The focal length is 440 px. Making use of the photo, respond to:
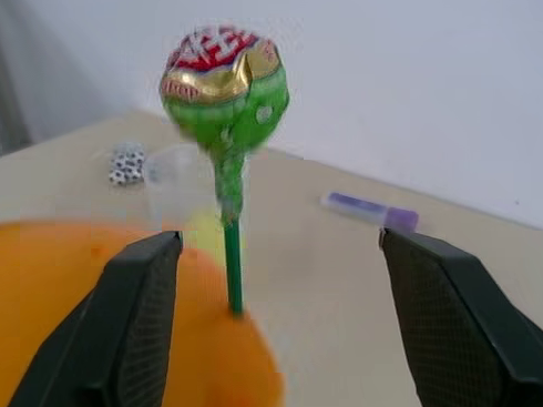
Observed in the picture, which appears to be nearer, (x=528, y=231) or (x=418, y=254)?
(x=418, y=254)

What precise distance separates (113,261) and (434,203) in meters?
0.479

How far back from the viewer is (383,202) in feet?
1.683

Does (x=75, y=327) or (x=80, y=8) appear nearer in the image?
(x=75, y=327)

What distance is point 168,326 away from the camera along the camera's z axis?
0.084 meters

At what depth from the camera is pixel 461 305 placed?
2.64 inches

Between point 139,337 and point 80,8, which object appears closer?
point 139,337

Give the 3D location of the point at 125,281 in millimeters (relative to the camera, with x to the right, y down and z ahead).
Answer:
(-24, 13, 71)

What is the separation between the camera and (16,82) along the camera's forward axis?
964 millimetres

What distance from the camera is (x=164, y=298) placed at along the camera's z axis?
0.082m

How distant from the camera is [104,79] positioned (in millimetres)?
817

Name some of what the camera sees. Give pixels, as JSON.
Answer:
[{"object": "green lollipop", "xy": [226, 91]}]

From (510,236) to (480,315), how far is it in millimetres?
444

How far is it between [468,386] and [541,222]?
0.479m

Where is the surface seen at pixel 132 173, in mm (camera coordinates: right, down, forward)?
(-186, -40, 579)

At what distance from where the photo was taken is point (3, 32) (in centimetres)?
89.7

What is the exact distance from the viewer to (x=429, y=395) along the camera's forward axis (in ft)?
0.256

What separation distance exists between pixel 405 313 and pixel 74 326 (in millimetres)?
64
